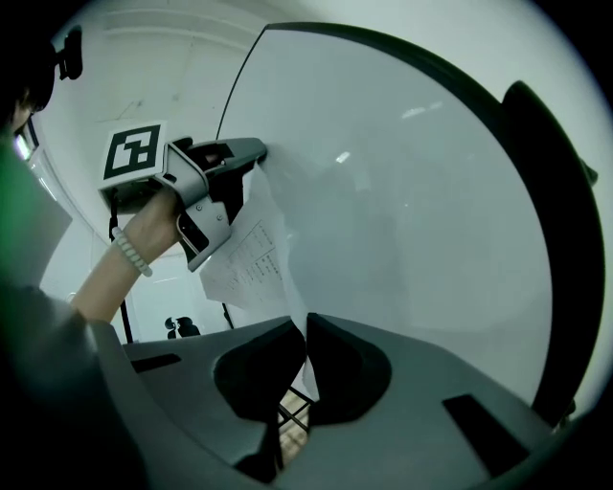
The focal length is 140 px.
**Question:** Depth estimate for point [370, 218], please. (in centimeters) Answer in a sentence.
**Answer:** It's about 10.1 centimetres away.

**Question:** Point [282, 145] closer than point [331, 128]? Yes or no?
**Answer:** No.

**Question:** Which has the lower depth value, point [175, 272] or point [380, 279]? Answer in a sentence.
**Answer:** Point [380, 279] is nearer the lens.

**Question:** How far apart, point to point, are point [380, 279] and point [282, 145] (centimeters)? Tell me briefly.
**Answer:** Around 18.5 centimetres.

